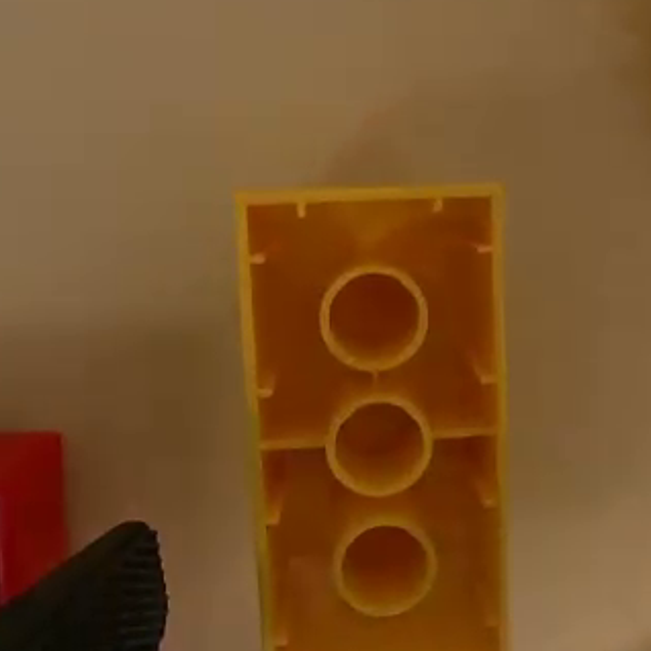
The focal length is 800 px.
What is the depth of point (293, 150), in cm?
11.7
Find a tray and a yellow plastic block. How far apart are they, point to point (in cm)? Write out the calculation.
Tray: at (68, 9), depth ≈ 11.2 cm
Yellow plastic block: at (367, 285), depth ≈ 10.1 cm
Offset in the image plane ≈ 5.8 cm
Depth offset = 11.2 - 10.1 = 1.1 cm
Distance = sqrt(offset in the image plane^2 + depth offset^2) = sqrt(5.8^2 + 1.1^2) = 5.9 cm
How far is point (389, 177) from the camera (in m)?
0.12
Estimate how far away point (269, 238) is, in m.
0.10
